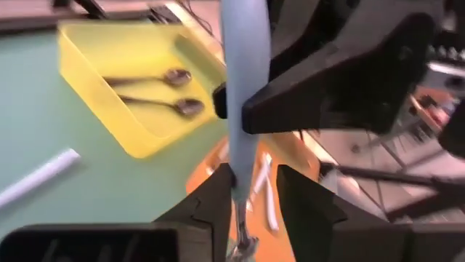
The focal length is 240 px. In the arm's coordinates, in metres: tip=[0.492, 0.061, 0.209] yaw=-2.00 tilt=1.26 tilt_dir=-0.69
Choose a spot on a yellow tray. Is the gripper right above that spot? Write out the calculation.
Yellow tray: pixel (87, 65)
Spot straight below the gripper: below the picture
Gap right in the picture ≈ -0.121 m
Gap up in the picture ≈ 0.187 m
Picture right, in the arm's axes = (cos(yaw), sin(yaw)) = (cos(-2.00), sin(-2.00)) = (-0.416, -0.909)
Picture up, in the arm's axes = (-sin(yaw), cos(yaw)) = (0.909, -0.416)
Move = gap right × picture right + gap up × picture up = -0.121 × (-0.416, -0.909) + 0.187 × (0.909, -0.416) = (0.220, 0.032) m
Target = tip + move = (0.492, 0.061) + (0.220, 0.032) = (0.712, 0.093) m
Distance to move = √(0.220² + 0.032²) = 0.222 m
Lined up (within 0.02 m)? 0.222 ≥ 0.02, so no
